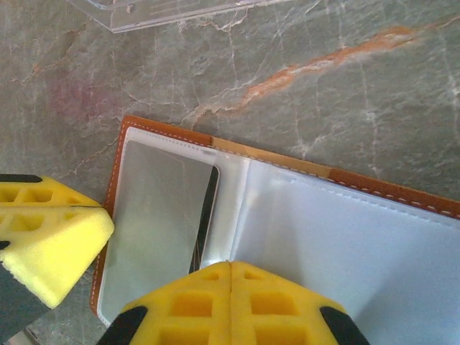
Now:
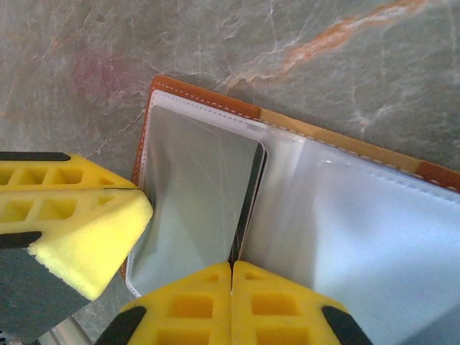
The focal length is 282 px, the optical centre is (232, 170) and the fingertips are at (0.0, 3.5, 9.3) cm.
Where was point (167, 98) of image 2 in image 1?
[139, 133]
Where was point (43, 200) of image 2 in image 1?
[13, 215]
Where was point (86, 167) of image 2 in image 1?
[56, 188]
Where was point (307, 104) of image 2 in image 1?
[261, 133]
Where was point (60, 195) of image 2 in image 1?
[29, 211]
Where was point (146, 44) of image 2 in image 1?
[126, 75]
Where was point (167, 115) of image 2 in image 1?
[140, 148]
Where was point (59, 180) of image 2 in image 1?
[30, 199]
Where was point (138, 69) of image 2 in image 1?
[117, 96]
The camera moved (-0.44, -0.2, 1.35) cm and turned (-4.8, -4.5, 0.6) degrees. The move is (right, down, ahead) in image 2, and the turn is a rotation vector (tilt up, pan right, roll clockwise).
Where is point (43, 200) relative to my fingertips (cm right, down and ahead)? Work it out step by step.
Same point in image 1: (13, 215)
Lens distortion: small
With the camera's turn undone = (13, 215) rotated by (4.8, 4.5, -0.6) degrees = (49, 191)
Disparity in y = 191 − 200 = -9 px, too small to triangulate
Depth by eye ≈ 9.4 cm
Right of the camera = (x − centre x) × depth ÷ focal length = (43 − 232) × 9.4 ÷ 282 = -6.3 cm
Down from the camera = (y − centre y) × depth ÷ focal length = (200 − 170) × 9.4 ÷ 282 = 1.0 cm
From the fingertips = (right, down, depth) − fingertips = (-6.3, 1.0, 9.4) − (0.0, 3.5, 9.3) = (-6.3, -2.5, 0.1) cm
Between the fingers? no
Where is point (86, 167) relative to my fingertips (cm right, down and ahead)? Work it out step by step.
Same point in image 1: (56, 188)
Lens distortion: small
With the camera's turn undone = (56, 188) rotated by (4.8, 4.5, -0.6) degrees = (86, 166)
Disparity in y = 166 − 167 = -1 px, too small to triangulate
Depth by eye ≈ 11.3 cm
Right of the camera = (x − centre x) × depth ÷ focal length = (86 − 232) × 11.3 ÷ 282 = -5.9 cm
Down from the camera = (y − centre y) × depth ÷ focal length = (167 − 170) × 11.3 ÷ 282 = -0.1 cm
From the fingertips = (right, down, depth) − fingertips = (-5.9, -0.1, 11.3) − (0.0, 3.5, 9.3) = (-5.9, -3.6, 2.0) cm
Between the fingers? no
